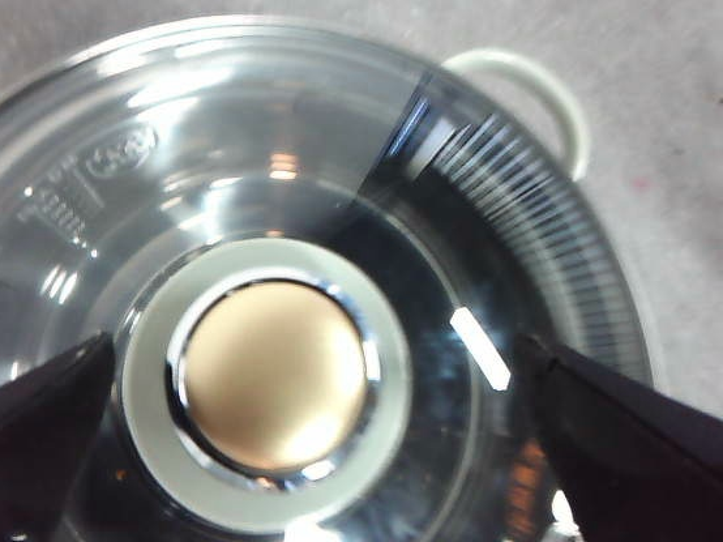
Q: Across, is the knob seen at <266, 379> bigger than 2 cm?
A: yes
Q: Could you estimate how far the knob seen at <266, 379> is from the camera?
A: ~5.1 in
